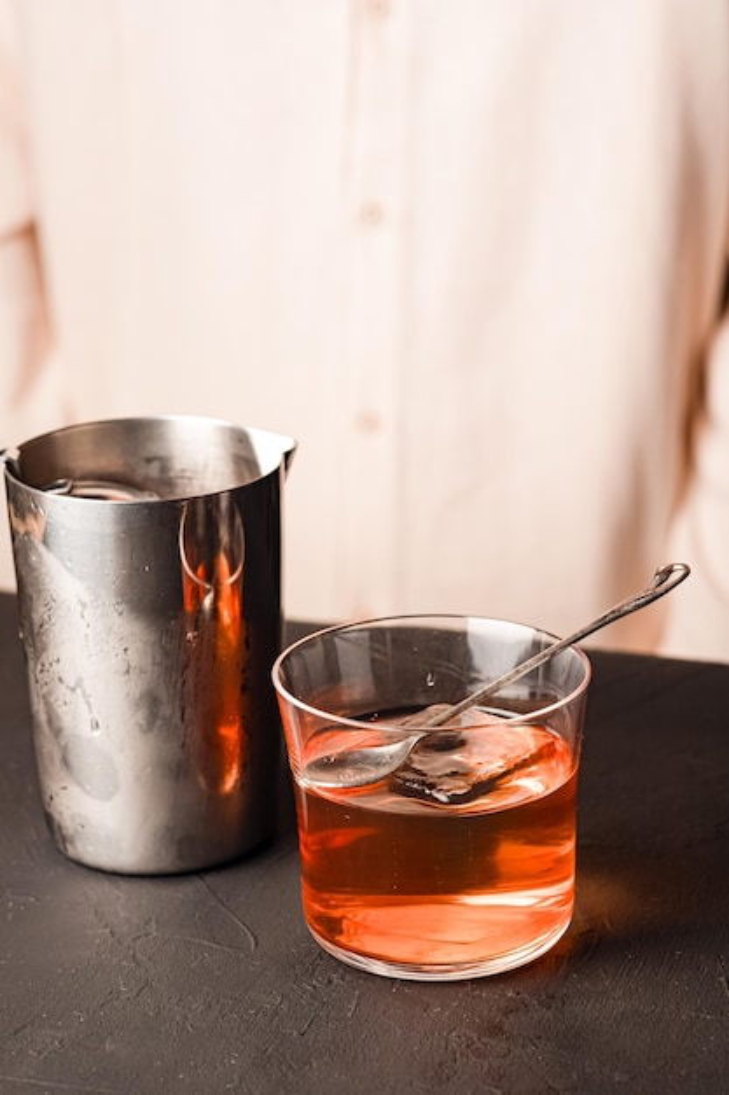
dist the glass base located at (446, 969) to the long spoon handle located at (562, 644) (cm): 9.5
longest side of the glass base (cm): 6.6
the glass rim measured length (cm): 9.0
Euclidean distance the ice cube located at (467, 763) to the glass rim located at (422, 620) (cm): 7.6
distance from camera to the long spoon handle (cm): 67.7
